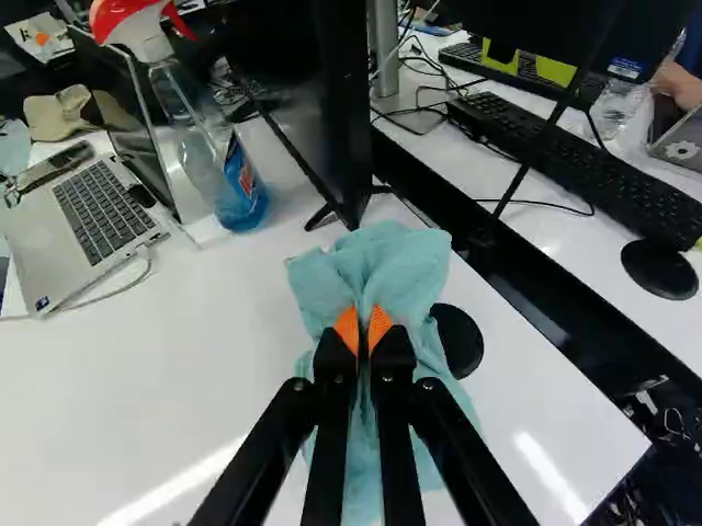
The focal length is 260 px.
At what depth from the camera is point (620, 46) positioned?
298 mm

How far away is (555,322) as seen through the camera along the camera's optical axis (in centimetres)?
31.3

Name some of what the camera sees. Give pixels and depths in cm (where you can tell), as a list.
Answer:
- black keyboard (569,160): 39.8 cm
- white counter (143,361): 30.7 cm
- green towel (380,256)
- black round disc (461,339): 29.6 cm
- black monitor (317,109): 24.4 cm
- dark mouse (660,271): 32.0 cm

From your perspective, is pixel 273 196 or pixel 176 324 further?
pixel 273 196

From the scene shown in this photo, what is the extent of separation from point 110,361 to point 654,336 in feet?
2.070

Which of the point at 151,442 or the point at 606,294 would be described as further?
the point at 606,294

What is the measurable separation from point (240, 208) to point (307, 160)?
0.118 metres

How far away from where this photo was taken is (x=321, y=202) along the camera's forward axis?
43.5cm

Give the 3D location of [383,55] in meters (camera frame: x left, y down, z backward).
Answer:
(-0.044, -0.436, -0.519)

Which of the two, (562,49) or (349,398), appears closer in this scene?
(349,398)

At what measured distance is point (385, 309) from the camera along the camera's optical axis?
0.161 metres

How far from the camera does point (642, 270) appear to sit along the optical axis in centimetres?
32.3

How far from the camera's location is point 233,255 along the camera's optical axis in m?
0.385

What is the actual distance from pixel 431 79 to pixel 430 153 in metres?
0.283

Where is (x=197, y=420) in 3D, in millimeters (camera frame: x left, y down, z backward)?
(171, 154, -270)

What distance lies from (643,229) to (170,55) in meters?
0.599

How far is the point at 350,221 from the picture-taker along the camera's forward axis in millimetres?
323

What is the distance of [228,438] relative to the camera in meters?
0.260
